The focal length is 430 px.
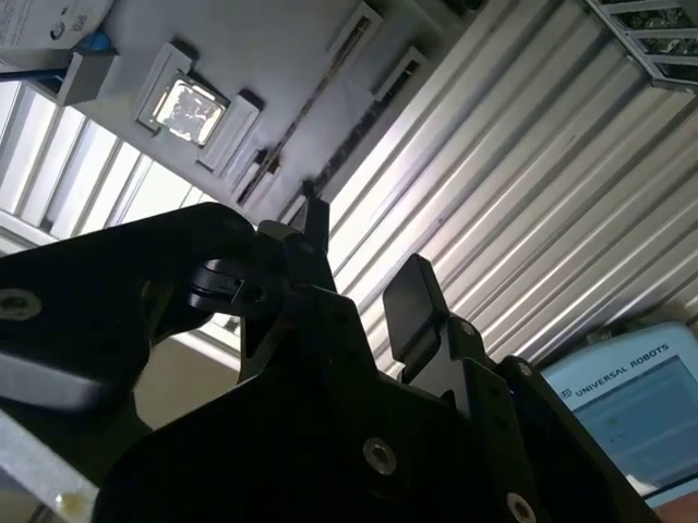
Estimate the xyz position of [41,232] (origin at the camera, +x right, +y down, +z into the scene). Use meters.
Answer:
(-0.231, -0.021, 0.322)

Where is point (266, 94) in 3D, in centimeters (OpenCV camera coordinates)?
(-5.1, -10.5, 27.0)

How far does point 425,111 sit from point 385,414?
250 mm

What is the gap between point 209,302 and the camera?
0.097 meters

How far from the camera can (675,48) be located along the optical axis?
0.740ft

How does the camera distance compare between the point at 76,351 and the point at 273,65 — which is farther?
the point at 273,65

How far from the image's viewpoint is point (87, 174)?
11.86 inches

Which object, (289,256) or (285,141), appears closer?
(289,256)

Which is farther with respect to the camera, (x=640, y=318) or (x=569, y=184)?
(x=640, y=318)

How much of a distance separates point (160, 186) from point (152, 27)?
0.334 feet

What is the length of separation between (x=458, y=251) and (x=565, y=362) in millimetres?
134

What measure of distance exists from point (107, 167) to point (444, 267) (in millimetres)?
257

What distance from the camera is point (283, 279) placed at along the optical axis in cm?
10.2

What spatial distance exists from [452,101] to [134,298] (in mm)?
256

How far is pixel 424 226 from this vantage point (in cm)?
32.2

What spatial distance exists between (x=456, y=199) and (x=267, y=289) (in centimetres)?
23.8

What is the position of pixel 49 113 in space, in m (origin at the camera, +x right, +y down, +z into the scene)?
(-0.197, -0.097, 0.281)

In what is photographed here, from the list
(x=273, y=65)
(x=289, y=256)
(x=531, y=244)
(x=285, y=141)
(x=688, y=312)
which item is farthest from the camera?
(x=688, y=312)

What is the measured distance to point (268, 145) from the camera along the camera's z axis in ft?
0.931

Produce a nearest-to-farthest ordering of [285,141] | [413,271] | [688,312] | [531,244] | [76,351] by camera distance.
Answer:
[76,351]
[413,271]
[285,141]
[531,244]
[688,312]

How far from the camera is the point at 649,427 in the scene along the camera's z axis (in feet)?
1.248

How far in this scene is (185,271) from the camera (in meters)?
0.090

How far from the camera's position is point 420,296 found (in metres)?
0.136
